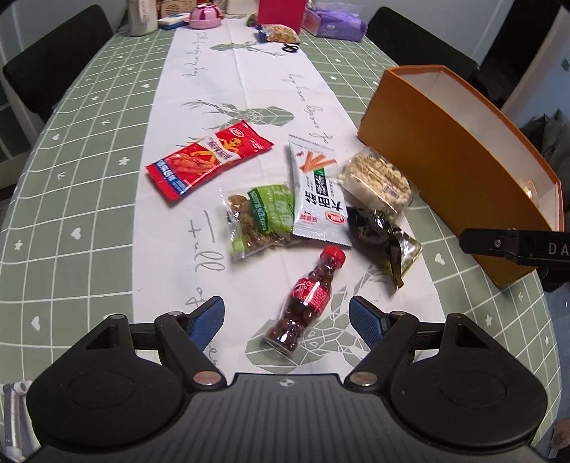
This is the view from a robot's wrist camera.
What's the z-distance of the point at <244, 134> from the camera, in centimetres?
The point at <244, 134> sits about 30.2cm away.

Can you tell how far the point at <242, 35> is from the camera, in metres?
It's about 0.500m away.

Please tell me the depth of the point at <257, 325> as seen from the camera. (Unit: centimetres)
Approximately 21.0cm.

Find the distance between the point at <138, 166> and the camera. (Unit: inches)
Its depth is about 10.6in.

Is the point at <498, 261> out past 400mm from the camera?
no

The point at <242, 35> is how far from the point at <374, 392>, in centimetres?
Estimated: 70.3cm.

